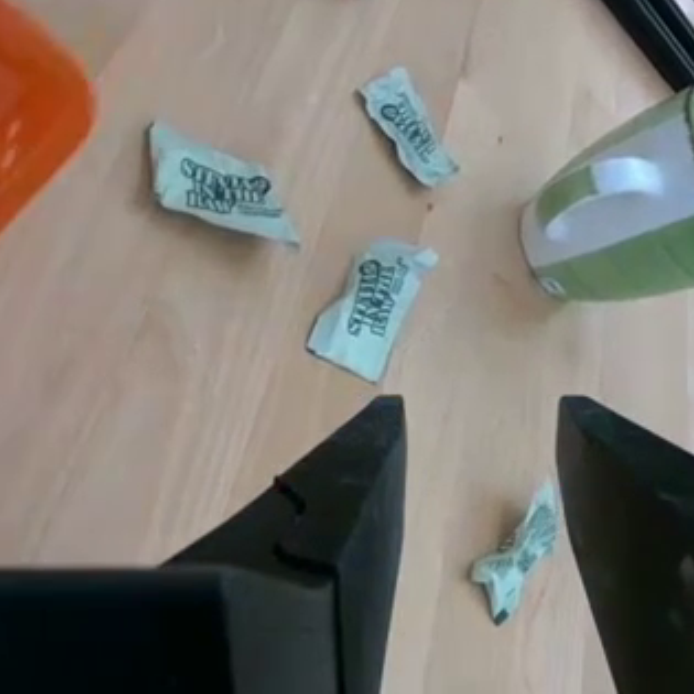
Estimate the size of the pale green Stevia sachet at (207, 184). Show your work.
True size ~ 4.7 cm
Opposite edges: (153, 161), (287, 218)
Apparent size = sqrt((287 - 153)**2 + (218 - 161)**2) = 146 px
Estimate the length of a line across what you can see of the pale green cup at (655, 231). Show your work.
True size ~ 7.9 cm
Opposite edges: (607, 134), (684, 288)
Apparent size = sqrt((684 - 607)**2 + (288 - 134)**2) = 172 px
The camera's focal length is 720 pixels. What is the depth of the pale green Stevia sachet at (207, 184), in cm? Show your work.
Distance = focal length * true size / apparent size = 720 * 4.7 / 146 = 23.2 cm
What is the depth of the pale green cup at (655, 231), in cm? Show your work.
Distance = focal length * true size / apparent size = 720 * 7.9 / 172 = 33.1 cm
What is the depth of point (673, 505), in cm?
6.9
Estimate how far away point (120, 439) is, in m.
0.20
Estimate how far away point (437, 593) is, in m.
0.27
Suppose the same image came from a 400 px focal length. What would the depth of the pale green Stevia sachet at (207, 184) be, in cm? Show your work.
Distance = focal length * true size / apparent size = 400 * 4.7 / 146 = 12.9 cm
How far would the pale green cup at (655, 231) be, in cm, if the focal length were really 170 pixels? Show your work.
Distance = focal length * true size / apparent size = 170 * 7.9 / 172 = 7.8 cm
